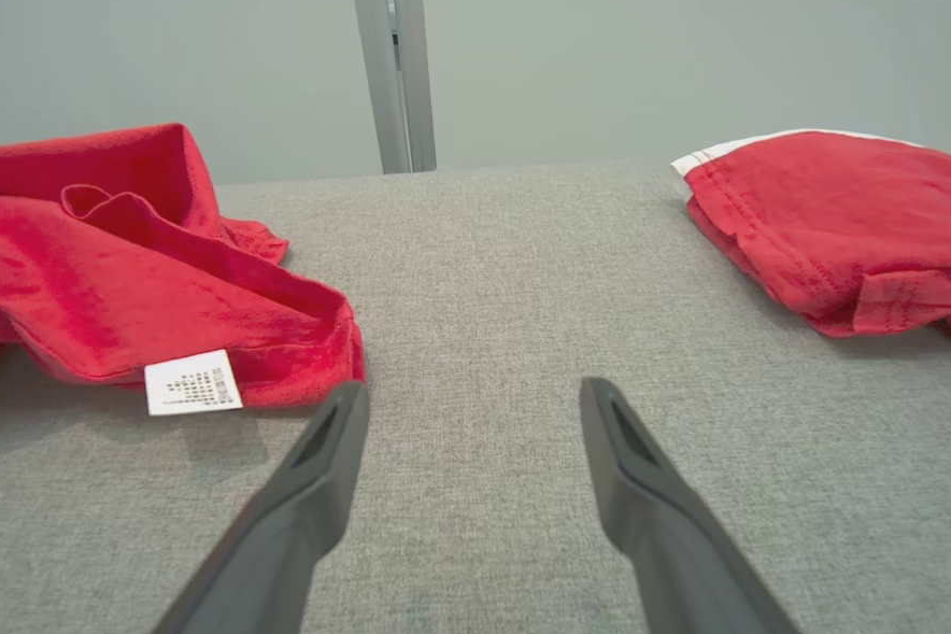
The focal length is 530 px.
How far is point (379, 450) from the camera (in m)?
0.184
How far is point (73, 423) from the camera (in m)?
0.200
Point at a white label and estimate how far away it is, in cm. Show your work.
Location: (188, 383)
Edge pixels: (147, 389), (233, 378)
Apparent span = sqrt((233 - 147)^2 + (389 - 378)^2) = 87 px
Physical span ≈ 2.7 cm
Depth = focal length * physical span / apparent span = 530 * 2.7 / 87 = 16.4 cm
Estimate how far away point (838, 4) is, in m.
0.593
